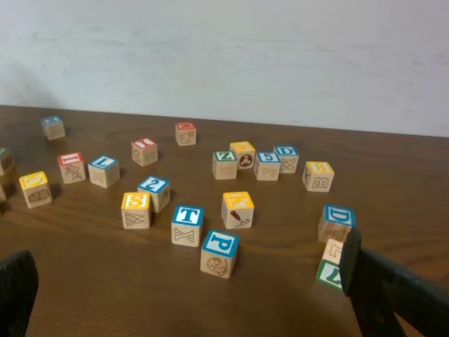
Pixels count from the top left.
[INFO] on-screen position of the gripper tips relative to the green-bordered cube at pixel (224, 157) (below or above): Below.
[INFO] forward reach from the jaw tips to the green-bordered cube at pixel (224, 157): 31.8 cm.
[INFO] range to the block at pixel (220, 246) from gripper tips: 19.3 cm.
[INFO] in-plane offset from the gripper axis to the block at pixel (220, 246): 3.0 cm to the right and 11.2 cm down.
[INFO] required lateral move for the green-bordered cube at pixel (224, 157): Right.
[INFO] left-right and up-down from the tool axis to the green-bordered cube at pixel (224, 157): 4.9 cm to the right and 9.2 cm down.
